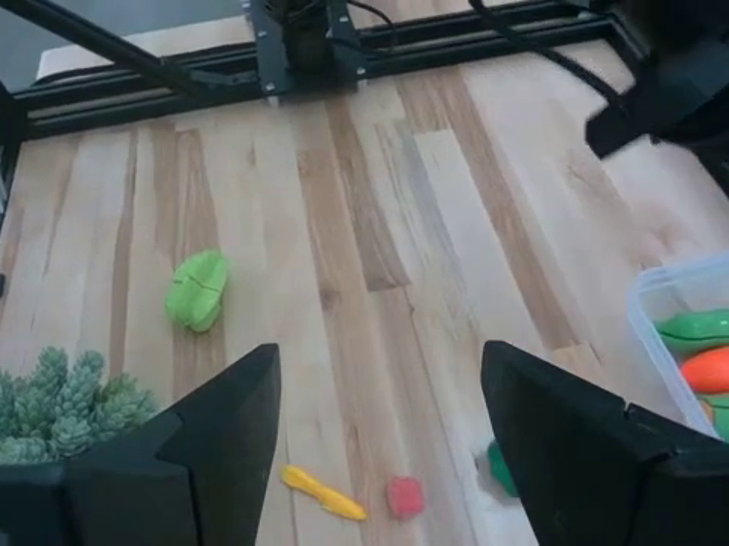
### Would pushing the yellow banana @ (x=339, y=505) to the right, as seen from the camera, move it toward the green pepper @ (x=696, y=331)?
yes

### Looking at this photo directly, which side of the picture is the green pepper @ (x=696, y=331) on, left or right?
right

